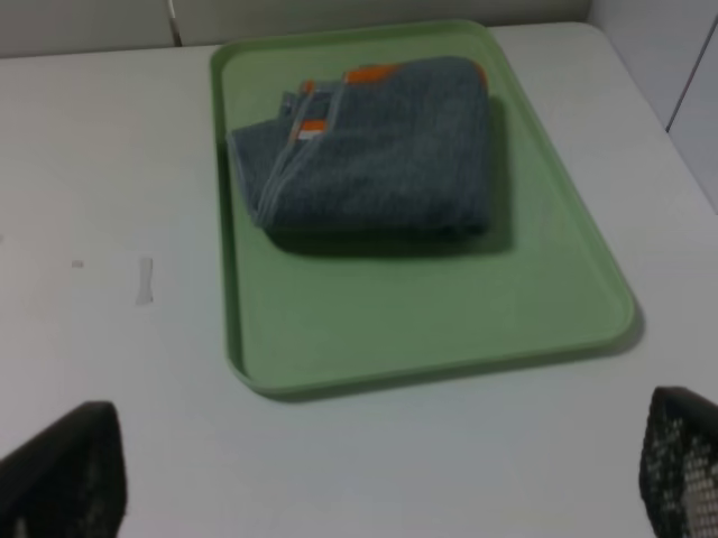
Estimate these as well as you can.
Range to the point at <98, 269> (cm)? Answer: 47.8 cm
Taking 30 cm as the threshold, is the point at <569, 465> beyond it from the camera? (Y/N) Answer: Y
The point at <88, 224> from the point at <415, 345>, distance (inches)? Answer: 10.1 in
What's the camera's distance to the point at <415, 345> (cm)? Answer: 43.9 cm
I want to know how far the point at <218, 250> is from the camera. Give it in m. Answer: 0.490 m
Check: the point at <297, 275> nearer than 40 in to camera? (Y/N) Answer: Y
